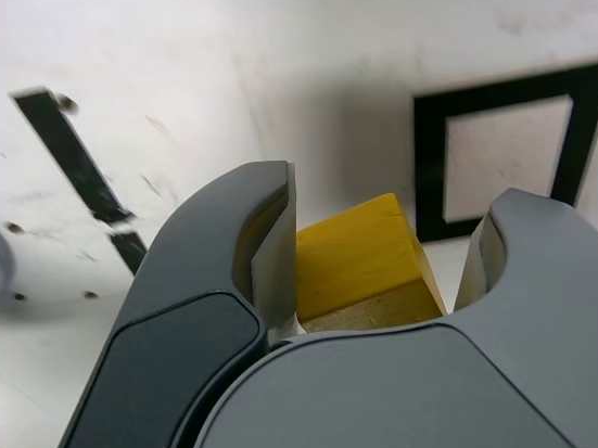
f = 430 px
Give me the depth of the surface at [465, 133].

about 22.7 cm

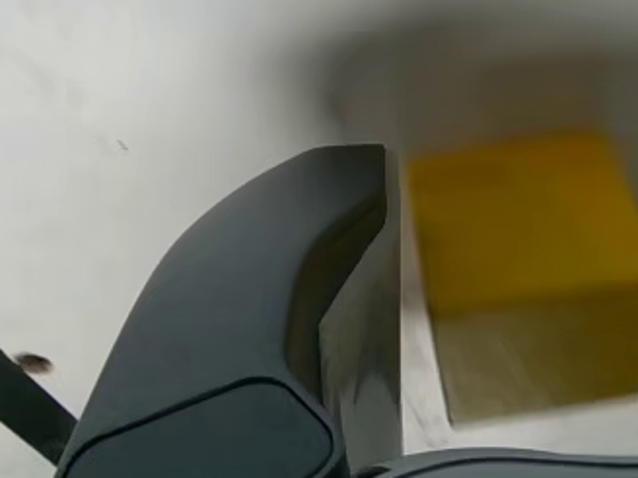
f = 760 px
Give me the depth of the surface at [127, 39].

about 12.9 cm

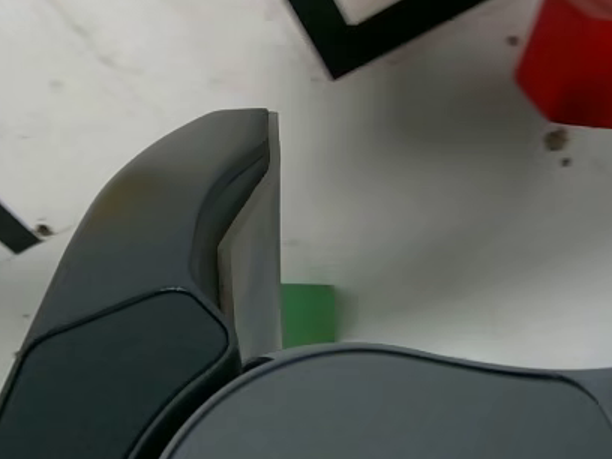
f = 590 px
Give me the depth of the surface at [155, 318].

about 7.3 cm

